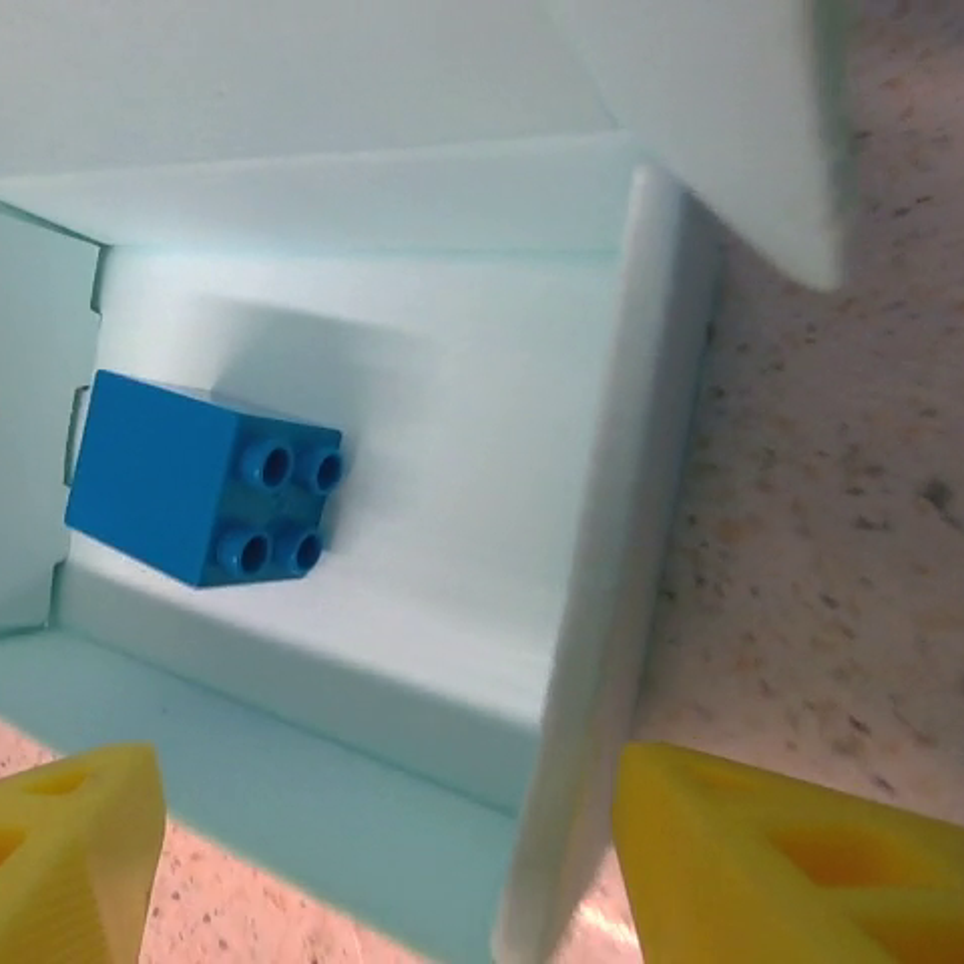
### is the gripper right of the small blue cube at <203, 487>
Yes.

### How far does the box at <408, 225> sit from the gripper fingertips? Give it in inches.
Approx. 3.6 inches.

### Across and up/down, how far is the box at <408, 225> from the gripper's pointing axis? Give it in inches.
0.2 inches to the right, then 2.1 inches up.

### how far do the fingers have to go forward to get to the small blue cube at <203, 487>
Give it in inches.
Approx. 2.1 inches.

